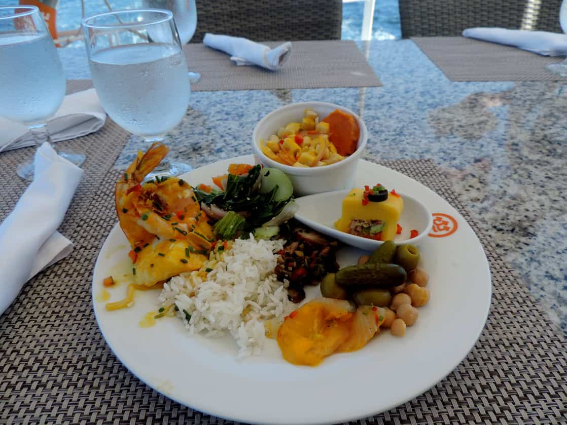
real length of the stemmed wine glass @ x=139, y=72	149 millimeters.
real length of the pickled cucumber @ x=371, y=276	49 millimeters.
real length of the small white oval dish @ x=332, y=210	109 millimeters.
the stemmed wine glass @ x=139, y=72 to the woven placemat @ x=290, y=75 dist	344 millimeters.
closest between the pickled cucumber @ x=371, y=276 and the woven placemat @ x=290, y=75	The pickled cucumber.
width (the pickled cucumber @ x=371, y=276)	16 millimeters.
